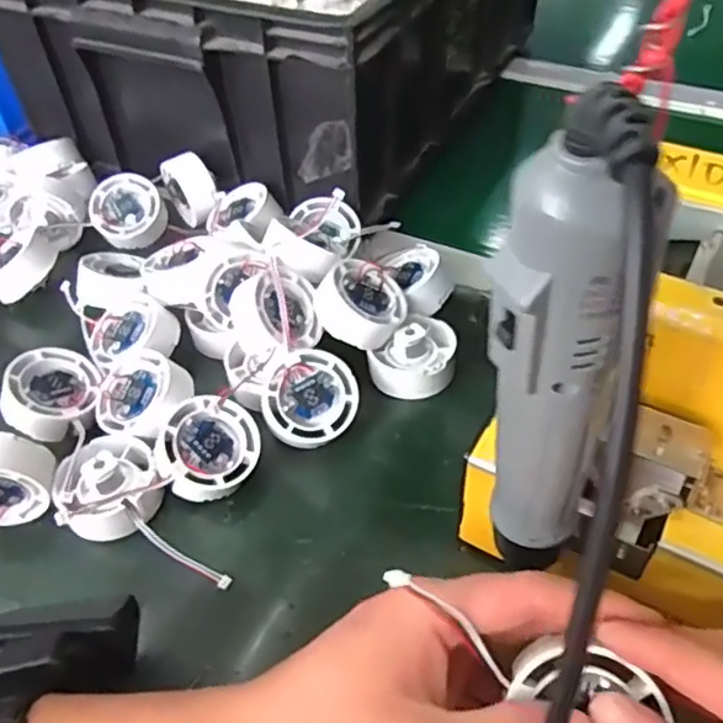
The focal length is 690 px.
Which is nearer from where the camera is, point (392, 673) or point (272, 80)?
point (392, 673)

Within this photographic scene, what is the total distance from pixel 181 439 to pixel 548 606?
0.218 metres

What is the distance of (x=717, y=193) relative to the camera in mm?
321

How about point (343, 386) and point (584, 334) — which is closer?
point (584, 334)

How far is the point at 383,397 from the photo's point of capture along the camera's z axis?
42.8 cm

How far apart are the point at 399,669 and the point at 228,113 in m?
0.412

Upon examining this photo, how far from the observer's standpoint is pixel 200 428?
38.2cm

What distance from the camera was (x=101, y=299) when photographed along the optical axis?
467mm

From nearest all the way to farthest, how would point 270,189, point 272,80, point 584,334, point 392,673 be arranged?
point 584,334 < point 392,673 < point 272,80 < point 270,189

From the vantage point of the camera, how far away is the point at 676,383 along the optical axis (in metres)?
0.282

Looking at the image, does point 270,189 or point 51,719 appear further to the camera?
point 270,189

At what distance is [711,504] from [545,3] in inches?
38.13

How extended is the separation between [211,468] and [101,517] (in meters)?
0.060

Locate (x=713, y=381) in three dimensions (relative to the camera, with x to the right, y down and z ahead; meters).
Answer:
(0.141, 0.008, 0.277)

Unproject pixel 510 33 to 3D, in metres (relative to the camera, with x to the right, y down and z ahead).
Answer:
(0.158, -0.347, 0.733)

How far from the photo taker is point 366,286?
1.406 feet

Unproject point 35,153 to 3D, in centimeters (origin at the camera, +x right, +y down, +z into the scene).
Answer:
(-27.3, -17.4, 57.7)

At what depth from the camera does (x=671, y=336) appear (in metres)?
0.272

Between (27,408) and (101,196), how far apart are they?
0.209 metres

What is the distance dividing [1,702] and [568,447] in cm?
22.5

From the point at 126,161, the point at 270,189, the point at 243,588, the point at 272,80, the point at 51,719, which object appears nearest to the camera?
the point at 51,719

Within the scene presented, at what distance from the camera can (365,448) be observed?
0.408 metres

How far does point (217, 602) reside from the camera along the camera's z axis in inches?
13.65
